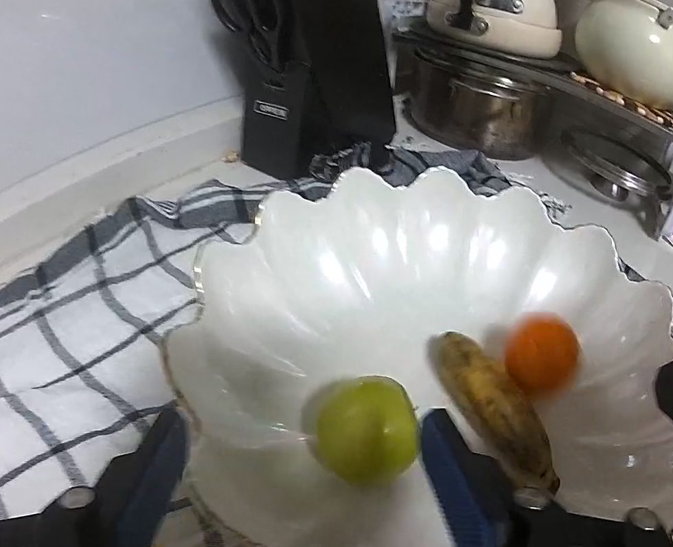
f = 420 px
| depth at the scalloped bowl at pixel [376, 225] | 28.0 cm. |
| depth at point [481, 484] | 7.7 cm. |
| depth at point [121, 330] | 25.4 cm. |
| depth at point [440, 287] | 28.5 cm. |
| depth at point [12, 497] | 15.6 cm. |
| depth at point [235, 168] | 42.8 cm. |
